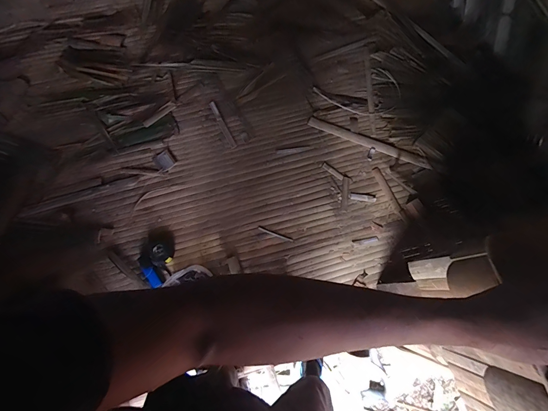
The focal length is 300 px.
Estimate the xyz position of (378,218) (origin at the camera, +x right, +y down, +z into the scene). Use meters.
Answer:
(0.388, 0.046, 1.133)

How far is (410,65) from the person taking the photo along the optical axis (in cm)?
131.5

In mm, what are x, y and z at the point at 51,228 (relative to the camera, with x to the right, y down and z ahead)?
(-811, 82, 1107)

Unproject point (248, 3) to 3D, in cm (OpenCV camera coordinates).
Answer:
(-11.6, -94.0, 139.3)

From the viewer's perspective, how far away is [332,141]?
1.224 m

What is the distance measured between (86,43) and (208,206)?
3.191 ft

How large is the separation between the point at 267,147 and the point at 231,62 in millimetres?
423

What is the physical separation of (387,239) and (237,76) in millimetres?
898

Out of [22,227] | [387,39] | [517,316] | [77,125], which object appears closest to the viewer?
[517,316]

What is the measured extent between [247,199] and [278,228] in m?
0.163

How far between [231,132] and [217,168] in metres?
0.159

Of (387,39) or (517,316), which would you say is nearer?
(517,316)

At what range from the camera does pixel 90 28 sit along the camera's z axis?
1365 millimetres

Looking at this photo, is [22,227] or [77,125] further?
[77,125]

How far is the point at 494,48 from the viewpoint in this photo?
4.177ft

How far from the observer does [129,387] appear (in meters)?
0.215

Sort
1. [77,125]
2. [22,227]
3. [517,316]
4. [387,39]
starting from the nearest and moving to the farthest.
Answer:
[517,316] < [22,227] < [77,125] < [387,39]

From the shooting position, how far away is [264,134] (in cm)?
123.0

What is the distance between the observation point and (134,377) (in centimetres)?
21.7

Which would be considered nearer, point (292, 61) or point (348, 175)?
point (348, 175)

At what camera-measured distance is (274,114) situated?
1.256 metres

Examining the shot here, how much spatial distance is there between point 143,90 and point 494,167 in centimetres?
148.0

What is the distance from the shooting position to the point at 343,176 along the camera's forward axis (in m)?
1.185
